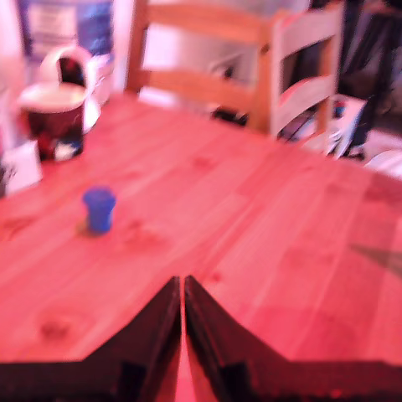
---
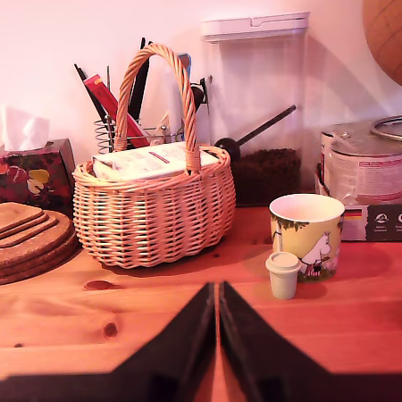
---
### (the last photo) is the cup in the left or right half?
right

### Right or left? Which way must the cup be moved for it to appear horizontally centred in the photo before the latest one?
right

